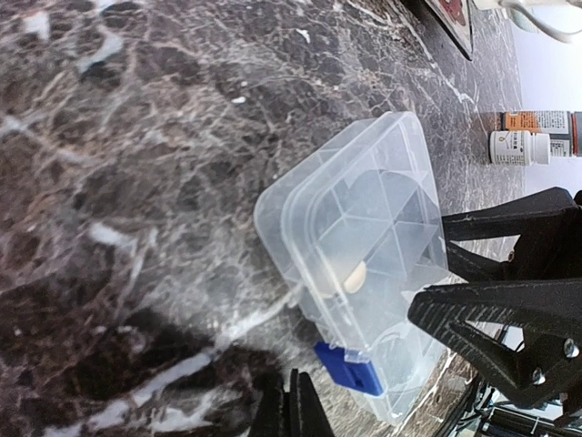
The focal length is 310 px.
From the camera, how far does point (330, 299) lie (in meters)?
0.074

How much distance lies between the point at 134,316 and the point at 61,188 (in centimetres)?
3.3

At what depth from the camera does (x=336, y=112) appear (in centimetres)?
10.0

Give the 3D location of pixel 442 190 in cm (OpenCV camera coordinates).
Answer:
(9.3, -1.7, 16.7)

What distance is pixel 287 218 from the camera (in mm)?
70

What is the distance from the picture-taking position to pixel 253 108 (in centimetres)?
7.9

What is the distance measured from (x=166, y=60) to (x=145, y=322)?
6.1 centimetres

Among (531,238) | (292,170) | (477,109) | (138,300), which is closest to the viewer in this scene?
(138,300)

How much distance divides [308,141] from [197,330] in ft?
0.206

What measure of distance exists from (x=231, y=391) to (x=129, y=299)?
0.143ft

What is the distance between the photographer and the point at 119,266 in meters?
0.061

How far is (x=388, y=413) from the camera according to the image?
0.359ft

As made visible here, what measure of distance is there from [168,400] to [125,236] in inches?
1.79

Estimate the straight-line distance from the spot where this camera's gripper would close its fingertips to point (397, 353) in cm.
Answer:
4.6

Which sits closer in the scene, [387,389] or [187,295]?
[187,295]

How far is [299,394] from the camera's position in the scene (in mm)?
76

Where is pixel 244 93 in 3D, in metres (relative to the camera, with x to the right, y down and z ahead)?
(-0.010, -0.033, 0.077)

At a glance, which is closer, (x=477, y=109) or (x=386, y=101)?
(x=386, y=101)

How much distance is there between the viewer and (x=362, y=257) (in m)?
0.096

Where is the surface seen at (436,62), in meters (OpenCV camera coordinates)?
(0.092, -0.094, 0.156)

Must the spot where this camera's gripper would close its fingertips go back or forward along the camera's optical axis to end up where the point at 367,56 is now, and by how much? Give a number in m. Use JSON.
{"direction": "forward", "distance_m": 0.018}

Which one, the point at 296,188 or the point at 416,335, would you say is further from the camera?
the point at 416,335

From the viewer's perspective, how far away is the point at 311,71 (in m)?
0.091

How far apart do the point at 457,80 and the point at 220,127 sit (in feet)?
0.625

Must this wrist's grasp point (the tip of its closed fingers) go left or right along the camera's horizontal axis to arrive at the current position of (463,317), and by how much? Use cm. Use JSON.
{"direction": "right", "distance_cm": 6.1}

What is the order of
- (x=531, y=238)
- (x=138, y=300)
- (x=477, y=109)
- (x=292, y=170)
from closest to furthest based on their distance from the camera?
(x=138, y=300)
(x=292, y=170)
(x=531, y=238)
(x=477, y=109)

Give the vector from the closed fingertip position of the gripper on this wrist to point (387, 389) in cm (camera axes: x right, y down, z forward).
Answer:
(3.8, 1.2, 1.2)
